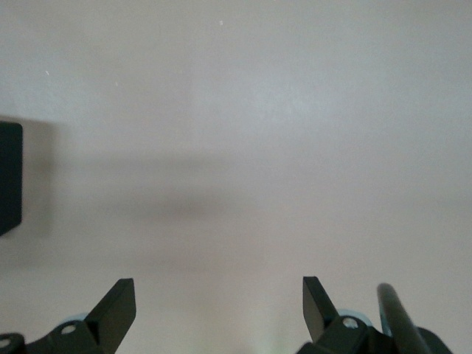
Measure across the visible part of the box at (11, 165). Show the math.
Physical span ~ 22.5 cm
Endpoints: (11, 122), (11, 229)
Span in pixels = 229 - 122 = 107 px
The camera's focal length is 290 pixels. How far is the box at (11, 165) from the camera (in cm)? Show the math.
Depth = focal length * physical span / span in pixels = 290 * 22.5 / 107 = 61.0 cm
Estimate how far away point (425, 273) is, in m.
0.656
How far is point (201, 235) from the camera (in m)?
0.635
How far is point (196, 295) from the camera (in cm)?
66.3
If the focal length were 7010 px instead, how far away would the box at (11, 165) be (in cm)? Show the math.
Depth = focal length * physical span / span in pixels = 7010 * 22.5 / 107 = 1474.1 cm
